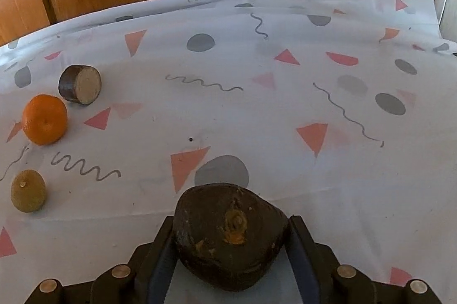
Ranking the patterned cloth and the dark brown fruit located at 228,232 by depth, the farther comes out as the patterned cloth.
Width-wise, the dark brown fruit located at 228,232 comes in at 0.047 m.
